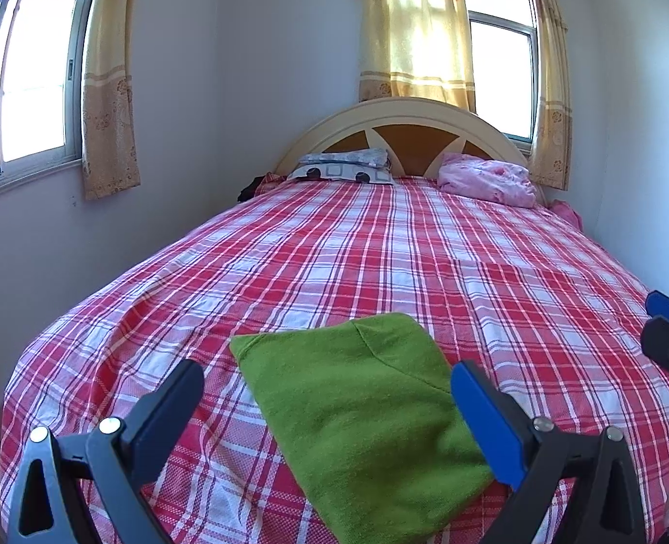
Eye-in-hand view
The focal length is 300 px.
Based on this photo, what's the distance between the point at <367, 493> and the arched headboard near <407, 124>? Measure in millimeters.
The distance is about 1910 mm.
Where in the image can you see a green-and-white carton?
I can't find the green-and-white carton in this picture.
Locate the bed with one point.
<431, 255>
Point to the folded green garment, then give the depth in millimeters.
<363, 411>, 238 mm
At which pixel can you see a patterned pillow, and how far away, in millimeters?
<344, 170>, 1576 mm
